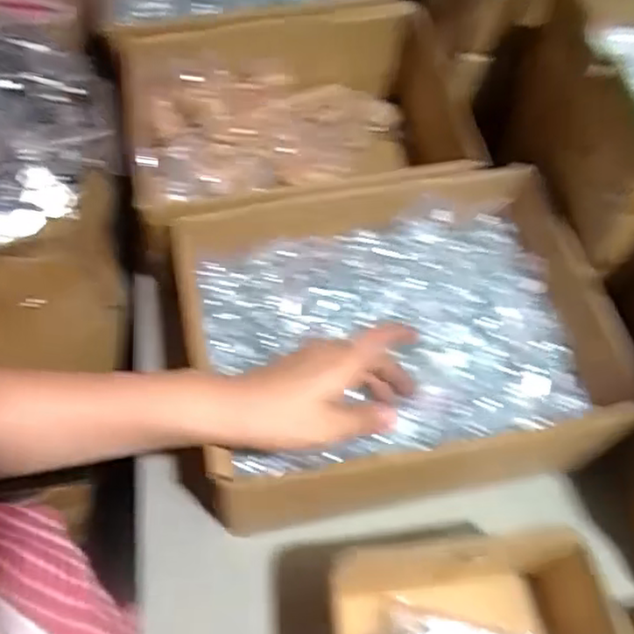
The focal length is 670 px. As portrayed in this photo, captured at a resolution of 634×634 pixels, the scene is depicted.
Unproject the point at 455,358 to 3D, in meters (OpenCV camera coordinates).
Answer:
(0.110, 0.035, 0.541)

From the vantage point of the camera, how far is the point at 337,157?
0.728 meters

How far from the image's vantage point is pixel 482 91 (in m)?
0.696

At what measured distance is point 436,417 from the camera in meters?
0.524

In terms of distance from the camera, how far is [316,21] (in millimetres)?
714

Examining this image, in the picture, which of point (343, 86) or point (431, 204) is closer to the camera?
point (431, 204)

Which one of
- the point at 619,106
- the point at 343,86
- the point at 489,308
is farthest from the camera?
the point at 343,86

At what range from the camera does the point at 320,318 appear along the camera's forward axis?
550 mm

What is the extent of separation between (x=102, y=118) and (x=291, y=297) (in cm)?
32.7

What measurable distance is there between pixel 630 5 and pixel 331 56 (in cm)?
28.0

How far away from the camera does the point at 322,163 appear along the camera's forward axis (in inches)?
28.27

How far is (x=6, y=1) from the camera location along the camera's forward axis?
88.5 cm

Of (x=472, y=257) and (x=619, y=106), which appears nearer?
(x=619, y=106)

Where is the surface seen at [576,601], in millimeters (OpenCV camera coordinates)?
(165, 183, 424)

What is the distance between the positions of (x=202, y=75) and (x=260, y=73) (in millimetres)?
69

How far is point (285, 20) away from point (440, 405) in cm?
43.3

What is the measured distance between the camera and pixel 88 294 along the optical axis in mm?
701

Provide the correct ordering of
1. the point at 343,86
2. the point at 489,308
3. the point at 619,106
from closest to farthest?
1. the point at 619,106
2. the point at 489,308
3. the point at 343,86

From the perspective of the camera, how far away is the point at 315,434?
1.403ft

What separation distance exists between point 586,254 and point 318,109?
340mm

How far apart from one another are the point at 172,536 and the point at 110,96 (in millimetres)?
483

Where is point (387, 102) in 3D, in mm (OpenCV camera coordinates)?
(77, -238, 772)

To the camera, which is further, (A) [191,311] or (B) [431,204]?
(B) [431,204]
